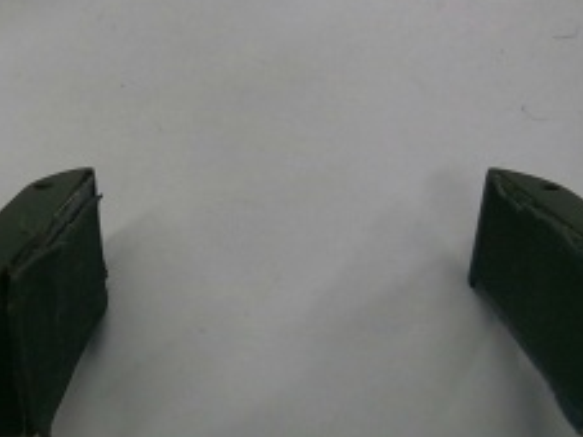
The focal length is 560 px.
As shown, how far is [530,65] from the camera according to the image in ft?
0.443

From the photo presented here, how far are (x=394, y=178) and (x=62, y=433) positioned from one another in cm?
8.0

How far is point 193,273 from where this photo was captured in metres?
0.107

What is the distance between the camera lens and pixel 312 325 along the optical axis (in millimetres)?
104

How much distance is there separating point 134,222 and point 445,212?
0.207ft

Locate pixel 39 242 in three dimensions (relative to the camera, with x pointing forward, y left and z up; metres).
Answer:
(0.070, 0.033, -0.003)

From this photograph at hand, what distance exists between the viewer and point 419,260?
0.111 m

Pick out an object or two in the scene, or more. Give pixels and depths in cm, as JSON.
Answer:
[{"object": "white mat", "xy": [263, 73], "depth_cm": 12.9}]

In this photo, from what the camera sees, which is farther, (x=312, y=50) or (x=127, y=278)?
(x=312, y=50)

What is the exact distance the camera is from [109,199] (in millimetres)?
113

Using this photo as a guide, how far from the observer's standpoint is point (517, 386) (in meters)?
0.101

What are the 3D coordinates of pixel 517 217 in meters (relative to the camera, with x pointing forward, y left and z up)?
(0.082, -0.032, 0.000)

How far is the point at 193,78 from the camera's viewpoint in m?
0.127

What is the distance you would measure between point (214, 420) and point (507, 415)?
5.1 centimetres

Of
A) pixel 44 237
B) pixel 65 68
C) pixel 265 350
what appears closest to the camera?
pixel 44 237

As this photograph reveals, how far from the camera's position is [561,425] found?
9.8 centimetres

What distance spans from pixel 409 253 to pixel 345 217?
1.4 cm

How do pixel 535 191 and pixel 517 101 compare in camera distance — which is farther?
pixel 517 101
